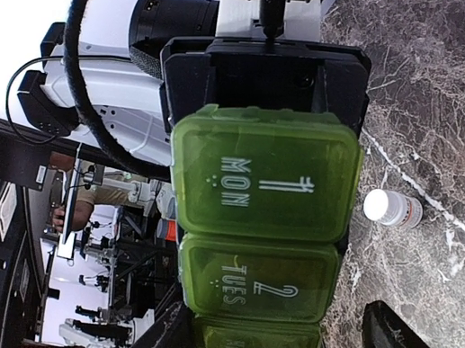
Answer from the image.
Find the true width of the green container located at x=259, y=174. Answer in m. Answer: It measures about 0.042 m.
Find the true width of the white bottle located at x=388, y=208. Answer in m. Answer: It measures about 0.030 m.
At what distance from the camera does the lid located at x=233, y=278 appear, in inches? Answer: It's 3.0 in away.
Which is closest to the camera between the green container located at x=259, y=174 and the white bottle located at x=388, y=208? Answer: The green container is the nearer one.
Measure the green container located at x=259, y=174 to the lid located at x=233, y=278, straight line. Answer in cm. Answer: Close to 3.0 cm.
